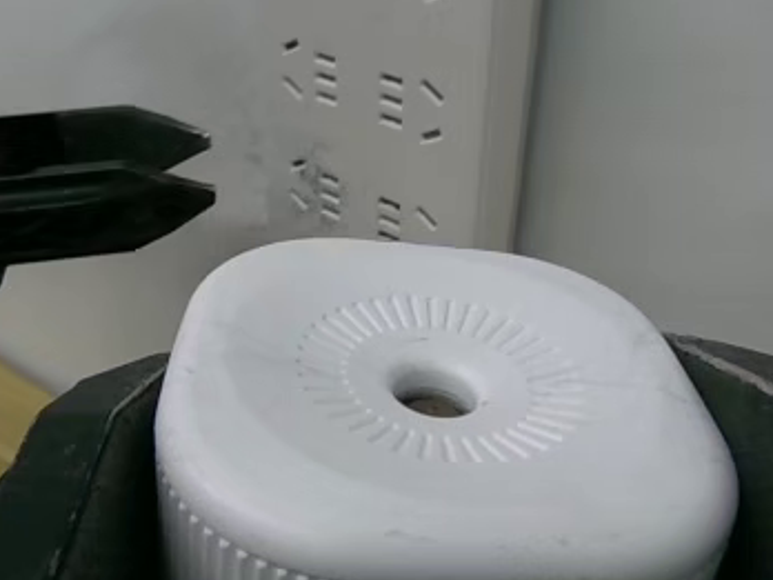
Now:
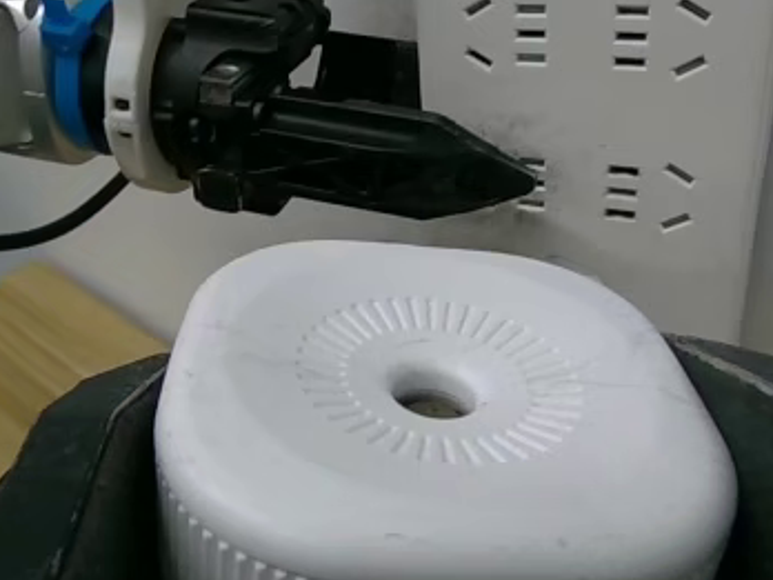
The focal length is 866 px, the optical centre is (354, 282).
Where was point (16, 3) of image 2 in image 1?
moved
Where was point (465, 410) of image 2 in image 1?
moved
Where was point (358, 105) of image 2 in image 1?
moved
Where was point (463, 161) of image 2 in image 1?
moved
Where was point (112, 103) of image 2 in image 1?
moved
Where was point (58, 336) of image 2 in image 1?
out of view
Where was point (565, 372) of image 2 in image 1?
on the gripper
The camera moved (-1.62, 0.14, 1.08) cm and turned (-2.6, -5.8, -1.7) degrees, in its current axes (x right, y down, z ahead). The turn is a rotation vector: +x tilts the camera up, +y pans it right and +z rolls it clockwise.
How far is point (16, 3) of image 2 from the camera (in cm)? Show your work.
Same point in image 1: it moved, so can't triangulate
Depth ~ 25.0 cm
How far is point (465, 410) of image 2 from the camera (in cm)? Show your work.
Same point in image 1: it moved, so can't triangulate
Depth ~ 9.3 cm
